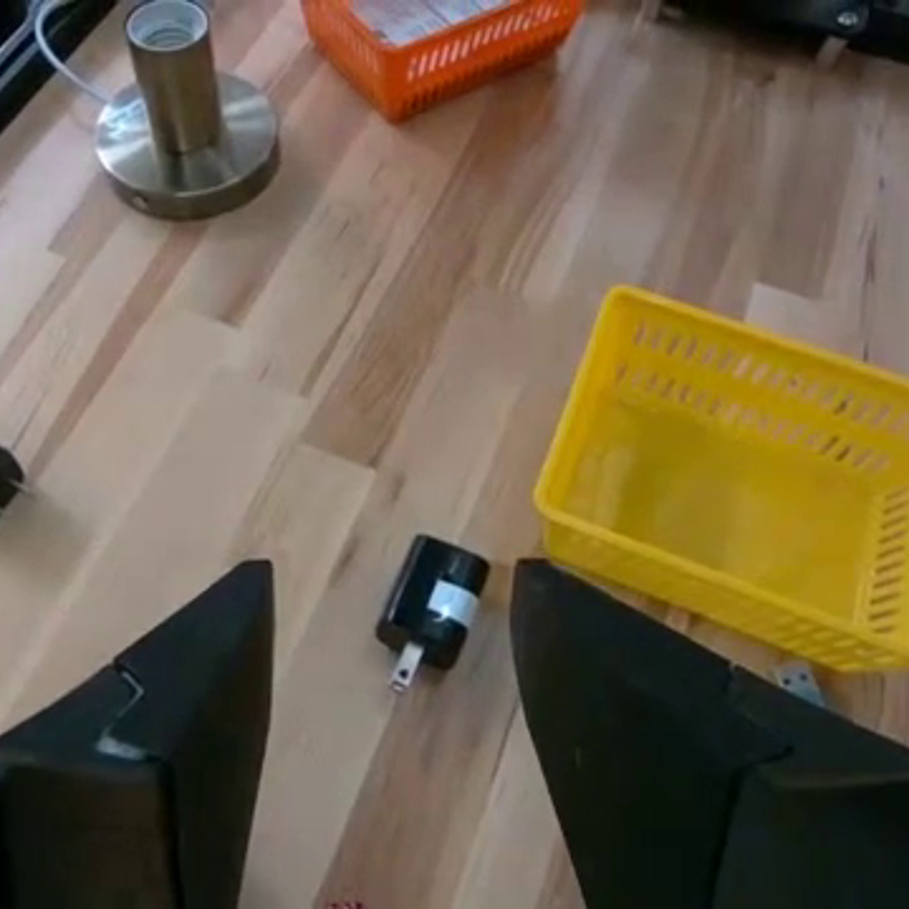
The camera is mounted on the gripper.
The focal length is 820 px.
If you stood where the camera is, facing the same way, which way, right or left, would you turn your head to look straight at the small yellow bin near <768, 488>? Right.
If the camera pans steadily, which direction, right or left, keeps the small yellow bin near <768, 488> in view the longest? Right.
